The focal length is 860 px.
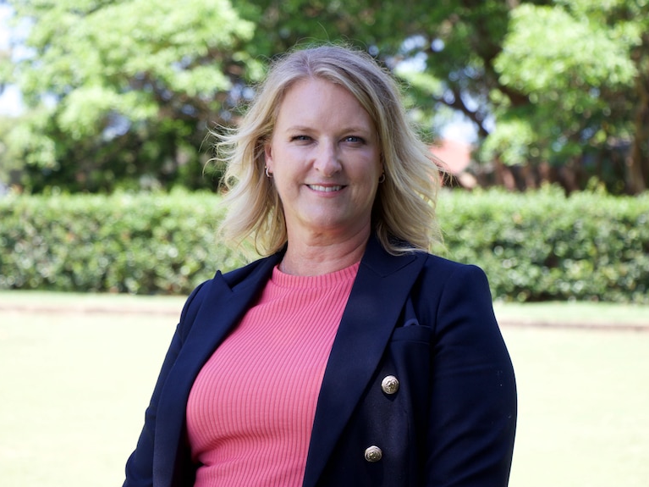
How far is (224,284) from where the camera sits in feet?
9.11

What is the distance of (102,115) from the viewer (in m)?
20.9

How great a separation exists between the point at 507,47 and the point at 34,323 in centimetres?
1037

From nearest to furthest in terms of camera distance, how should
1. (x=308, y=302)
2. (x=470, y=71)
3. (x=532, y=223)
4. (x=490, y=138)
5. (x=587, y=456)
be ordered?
(x=308, y=302) < (x=587, y=456) < (x=532, y=223) < (x=490, y=138) < (x=470, y=71)

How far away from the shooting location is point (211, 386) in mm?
2416

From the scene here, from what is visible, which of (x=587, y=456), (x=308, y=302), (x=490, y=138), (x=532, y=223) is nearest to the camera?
(x=308, y=302)

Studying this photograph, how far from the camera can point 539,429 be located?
6.87 m

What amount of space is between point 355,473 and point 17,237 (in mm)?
16648

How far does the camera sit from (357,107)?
251 cm

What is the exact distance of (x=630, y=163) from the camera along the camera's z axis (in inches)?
818

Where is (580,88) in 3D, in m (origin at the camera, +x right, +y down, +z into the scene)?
(5.04, -3.05, 16.98)

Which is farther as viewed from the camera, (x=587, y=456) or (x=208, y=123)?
(x=208, y=123)

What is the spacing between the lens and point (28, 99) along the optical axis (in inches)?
848

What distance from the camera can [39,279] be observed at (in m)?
17.6

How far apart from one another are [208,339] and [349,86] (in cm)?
85

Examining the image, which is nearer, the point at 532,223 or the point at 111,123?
the point at 532,223

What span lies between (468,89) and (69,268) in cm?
1193

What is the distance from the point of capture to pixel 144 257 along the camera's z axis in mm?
16818

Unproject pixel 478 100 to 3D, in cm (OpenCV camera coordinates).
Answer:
(433, -402, 2421)

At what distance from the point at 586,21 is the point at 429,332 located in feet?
50.9

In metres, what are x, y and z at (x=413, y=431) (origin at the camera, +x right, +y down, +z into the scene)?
(0.22, 0.46, 2.12)

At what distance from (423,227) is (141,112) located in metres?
17.7

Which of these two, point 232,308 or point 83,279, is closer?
point 232,308
